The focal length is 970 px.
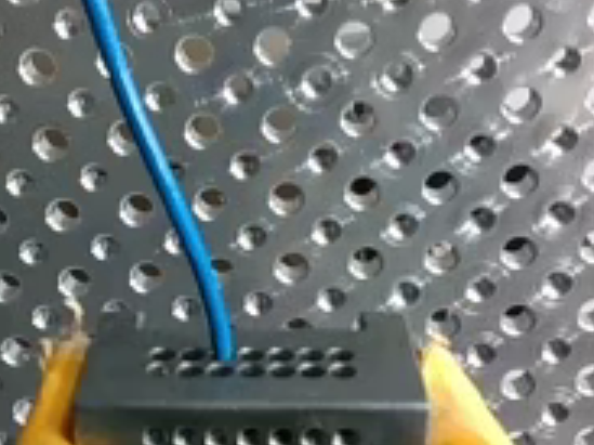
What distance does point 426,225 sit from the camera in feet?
0.857

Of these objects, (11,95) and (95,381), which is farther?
(11,95)

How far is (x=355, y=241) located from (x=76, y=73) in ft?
0.280

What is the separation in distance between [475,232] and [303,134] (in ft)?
0.174

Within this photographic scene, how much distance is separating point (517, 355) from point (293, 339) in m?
0.164

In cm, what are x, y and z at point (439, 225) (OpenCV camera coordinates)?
(3.8, 0.1, 26.1)

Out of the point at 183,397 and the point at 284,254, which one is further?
the point at 284,254

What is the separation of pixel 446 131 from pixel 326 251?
45 millimetres

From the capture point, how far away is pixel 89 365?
4.70 inches

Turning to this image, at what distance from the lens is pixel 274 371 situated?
0.391 ft

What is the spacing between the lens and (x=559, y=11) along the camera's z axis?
0.242 metres

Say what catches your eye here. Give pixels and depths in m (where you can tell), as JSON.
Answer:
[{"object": "blue cable", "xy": [134, 105]}, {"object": "black connector", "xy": [251, 391], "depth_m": 0.114}]

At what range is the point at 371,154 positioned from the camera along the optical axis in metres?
0.254

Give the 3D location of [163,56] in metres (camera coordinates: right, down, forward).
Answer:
(-0.033, -0.042, 0.244)

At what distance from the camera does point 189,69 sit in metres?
0.246

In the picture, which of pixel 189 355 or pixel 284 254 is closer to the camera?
pixel 189 355

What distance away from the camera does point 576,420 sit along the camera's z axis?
0.928 ft

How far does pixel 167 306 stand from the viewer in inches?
10.59
